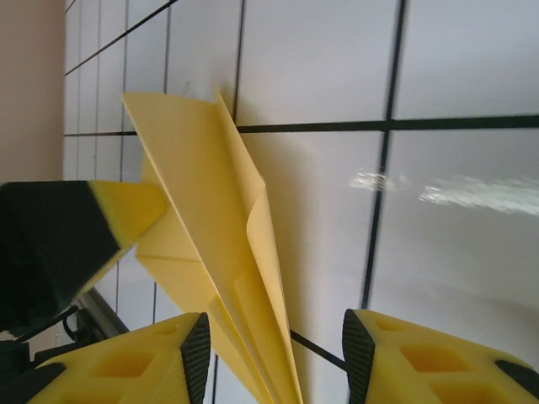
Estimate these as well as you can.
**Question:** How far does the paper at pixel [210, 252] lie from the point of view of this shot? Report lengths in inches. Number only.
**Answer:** 6.0

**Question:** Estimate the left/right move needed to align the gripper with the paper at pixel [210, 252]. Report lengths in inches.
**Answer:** 1.1 to the left

